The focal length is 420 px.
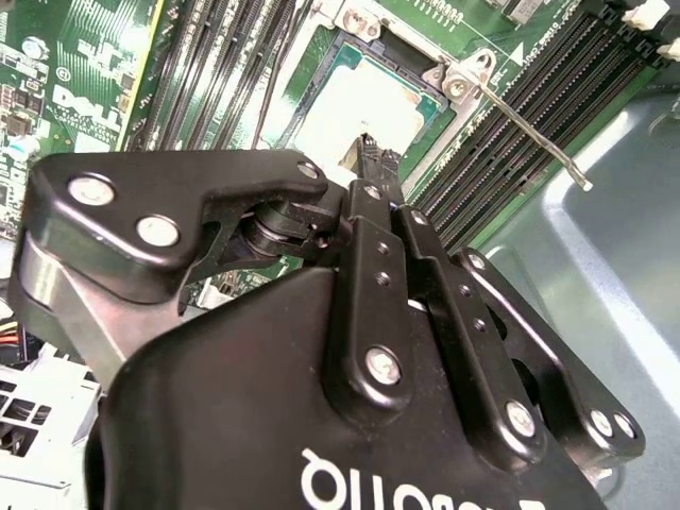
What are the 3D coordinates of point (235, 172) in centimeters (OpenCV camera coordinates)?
(-2.4, -1.9, 10.1)

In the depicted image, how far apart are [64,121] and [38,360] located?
148 millimetres

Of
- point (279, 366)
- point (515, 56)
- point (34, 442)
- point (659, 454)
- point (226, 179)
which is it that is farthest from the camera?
point (34, 442)

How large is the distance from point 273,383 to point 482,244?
0.17 m

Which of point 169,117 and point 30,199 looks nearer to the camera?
point 30,199

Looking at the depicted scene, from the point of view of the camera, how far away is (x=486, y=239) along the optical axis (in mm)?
214

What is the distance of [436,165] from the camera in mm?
188

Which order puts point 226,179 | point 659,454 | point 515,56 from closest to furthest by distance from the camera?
point 226,179, point 659,454, point 515,56

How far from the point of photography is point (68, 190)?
69 mm

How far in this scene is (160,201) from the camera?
0.08m

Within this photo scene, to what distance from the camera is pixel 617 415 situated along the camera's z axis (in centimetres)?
9.6

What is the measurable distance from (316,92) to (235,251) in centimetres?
8.2

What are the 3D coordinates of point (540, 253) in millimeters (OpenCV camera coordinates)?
(89, 0, 185)

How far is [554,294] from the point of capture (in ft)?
0.56

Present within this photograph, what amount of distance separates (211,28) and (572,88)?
0.461ft

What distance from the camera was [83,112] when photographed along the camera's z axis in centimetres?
17.2

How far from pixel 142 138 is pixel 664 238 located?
20.0 cm

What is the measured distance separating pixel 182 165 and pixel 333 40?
9.2 centimetres

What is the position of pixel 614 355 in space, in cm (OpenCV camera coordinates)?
(9.2, 3.4, 13.9)

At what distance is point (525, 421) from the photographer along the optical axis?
7.4 centimetres

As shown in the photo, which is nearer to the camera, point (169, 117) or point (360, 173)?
point (360, 173)

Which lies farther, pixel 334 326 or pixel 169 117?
pixel 169 117

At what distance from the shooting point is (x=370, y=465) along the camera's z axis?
0.202 feet
